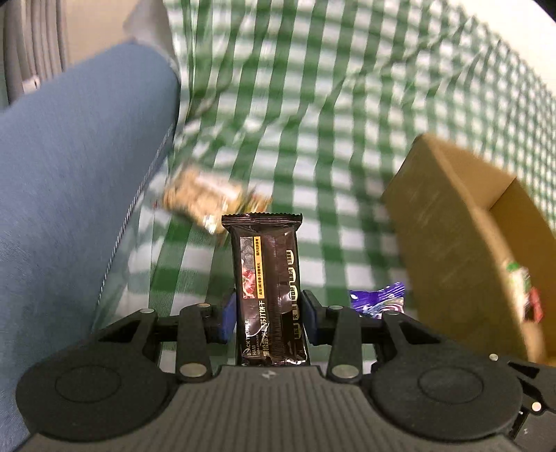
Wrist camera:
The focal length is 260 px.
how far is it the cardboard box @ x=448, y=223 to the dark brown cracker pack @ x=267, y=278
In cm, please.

21.3

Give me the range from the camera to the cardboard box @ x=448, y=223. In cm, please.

23.1

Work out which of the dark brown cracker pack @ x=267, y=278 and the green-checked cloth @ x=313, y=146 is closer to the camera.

dark brown cracker pack

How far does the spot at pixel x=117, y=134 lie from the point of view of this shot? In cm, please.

19.6

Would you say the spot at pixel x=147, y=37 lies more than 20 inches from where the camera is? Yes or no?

No

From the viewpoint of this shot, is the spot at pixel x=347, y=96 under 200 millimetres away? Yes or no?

No

